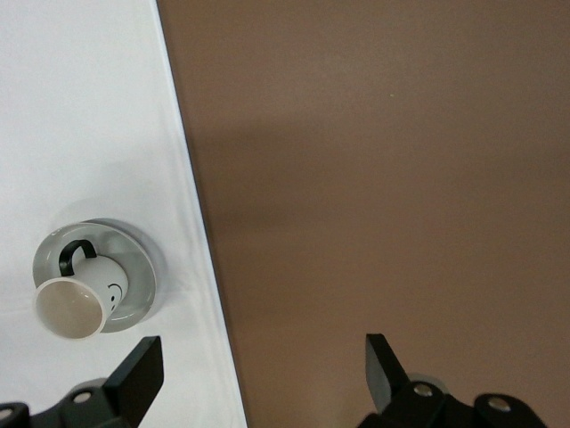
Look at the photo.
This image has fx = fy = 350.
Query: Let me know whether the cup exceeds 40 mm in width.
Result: yes
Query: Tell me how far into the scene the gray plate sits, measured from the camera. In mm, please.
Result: 511 mm
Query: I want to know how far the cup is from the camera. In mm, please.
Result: 477 mm
